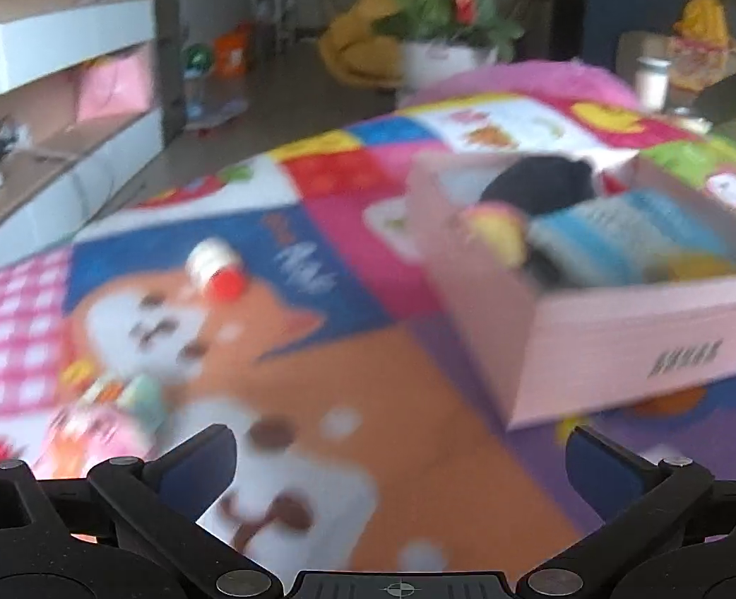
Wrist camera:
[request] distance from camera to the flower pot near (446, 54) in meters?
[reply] about 1.193 m
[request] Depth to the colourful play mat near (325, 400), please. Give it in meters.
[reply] about 0.251 m
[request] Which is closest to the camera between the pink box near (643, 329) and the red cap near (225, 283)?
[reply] the pink box
